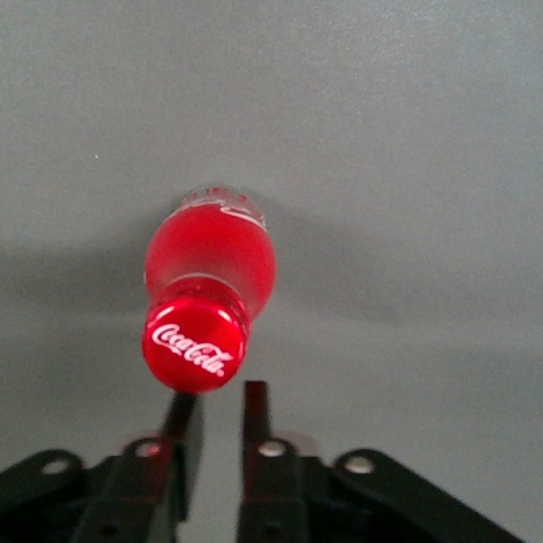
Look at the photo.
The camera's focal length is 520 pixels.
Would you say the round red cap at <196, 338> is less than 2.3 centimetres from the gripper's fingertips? no
